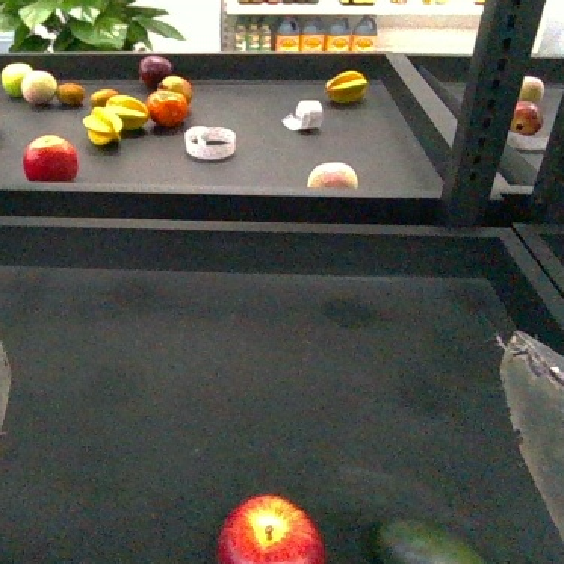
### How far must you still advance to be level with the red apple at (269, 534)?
Approx. 7.4 inches.

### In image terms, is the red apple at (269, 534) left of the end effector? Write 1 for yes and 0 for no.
0

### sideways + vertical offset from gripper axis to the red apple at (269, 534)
Right by 1.9 inches / down by 14.2 inches.

